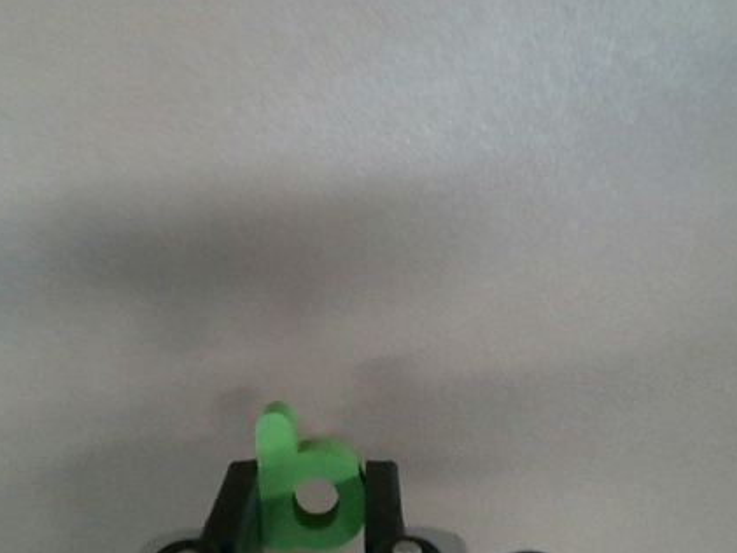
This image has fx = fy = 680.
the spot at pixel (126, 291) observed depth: 18 centimeters
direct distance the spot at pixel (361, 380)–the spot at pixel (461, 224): 5 centimeters
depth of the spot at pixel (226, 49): 17 centimeters
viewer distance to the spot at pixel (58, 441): 18 centimeters
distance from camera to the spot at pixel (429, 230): 17 centimeters
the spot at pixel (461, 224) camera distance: 17 centimeters
